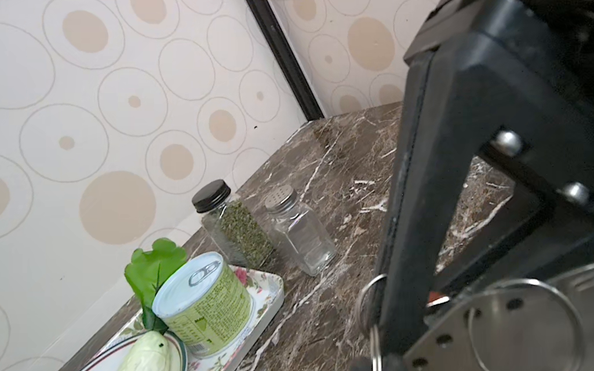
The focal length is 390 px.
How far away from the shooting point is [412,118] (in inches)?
4.00

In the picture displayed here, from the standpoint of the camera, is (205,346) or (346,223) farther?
(346,223)

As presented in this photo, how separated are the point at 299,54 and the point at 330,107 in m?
0.131

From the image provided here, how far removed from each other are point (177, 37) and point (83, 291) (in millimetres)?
409

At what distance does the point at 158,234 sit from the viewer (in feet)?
2.309

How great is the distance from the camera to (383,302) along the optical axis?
0.102 metres

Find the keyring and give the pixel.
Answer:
(578,356)

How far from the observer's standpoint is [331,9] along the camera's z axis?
752mm

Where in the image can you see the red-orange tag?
(433, 297)

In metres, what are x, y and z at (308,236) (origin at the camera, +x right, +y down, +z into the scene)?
(0.016, 0.049, 0.415)

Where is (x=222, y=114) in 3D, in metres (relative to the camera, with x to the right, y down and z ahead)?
(-0.135, -0.132, 0.791)

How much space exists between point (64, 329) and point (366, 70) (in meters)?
0.628

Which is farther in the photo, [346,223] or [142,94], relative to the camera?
[142,94]

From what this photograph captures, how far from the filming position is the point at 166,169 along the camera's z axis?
2.356 ft

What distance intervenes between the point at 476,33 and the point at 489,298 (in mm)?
62

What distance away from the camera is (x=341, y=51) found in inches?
31.27

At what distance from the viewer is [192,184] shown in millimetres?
747

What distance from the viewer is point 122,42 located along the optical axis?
676 millimetres

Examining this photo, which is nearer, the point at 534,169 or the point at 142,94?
the point at 534,169
